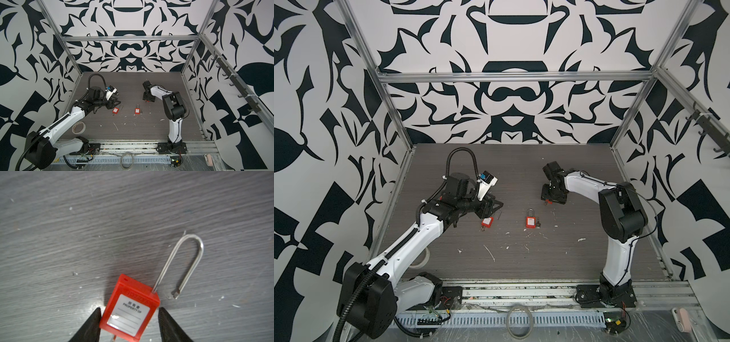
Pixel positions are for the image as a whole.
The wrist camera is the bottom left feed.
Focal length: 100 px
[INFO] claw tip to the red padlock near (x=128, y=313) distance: 1.4 cm
